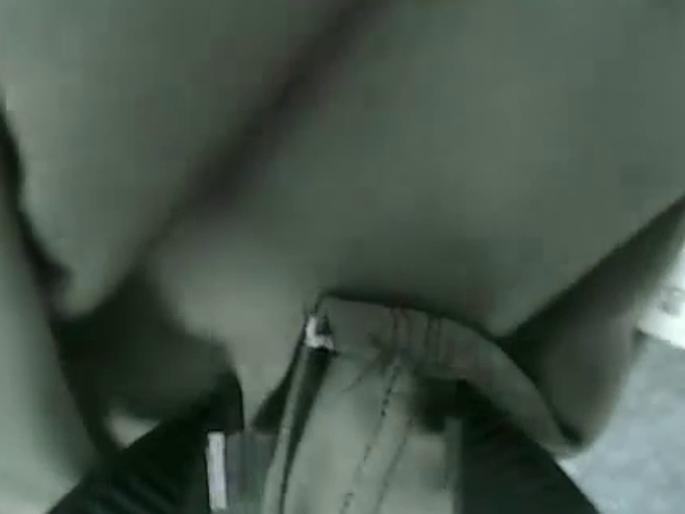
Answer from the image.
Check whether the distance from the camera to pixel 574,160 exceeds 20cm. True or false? false
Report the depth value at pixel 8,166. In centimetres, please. 9.7cm
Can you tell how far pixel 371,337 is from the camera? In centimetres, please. 11.9cm
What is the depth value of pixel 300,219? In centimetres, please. 11.0cm
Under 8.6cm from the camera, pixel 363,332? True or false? false
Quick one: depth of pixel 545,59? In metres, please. 0.105m
